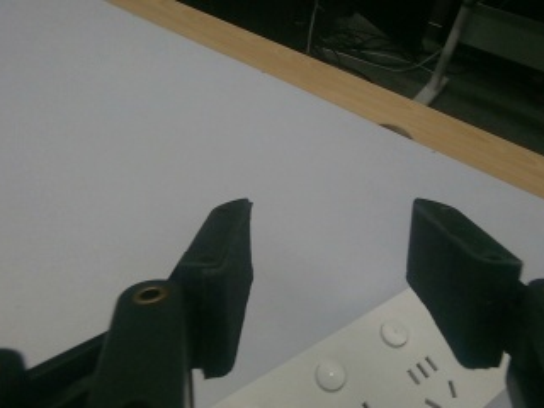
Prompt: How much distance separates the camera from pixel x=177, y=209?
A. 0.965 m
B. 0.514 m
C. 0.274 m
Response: C.

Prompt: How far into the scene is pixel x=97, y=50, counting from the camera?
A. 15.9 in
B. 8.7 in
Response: A.

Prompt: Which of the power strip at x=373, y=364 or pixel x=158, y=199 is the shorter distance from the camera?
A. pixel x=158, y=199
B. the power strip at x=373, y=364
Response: B.

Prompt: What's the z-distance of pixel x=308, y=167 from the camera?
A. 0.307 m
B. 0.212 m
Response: A.

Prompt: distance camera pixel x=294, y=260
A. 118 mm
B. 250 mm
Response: B.

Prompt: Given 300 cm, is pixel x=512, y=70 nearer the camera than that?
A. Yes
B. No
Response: A.

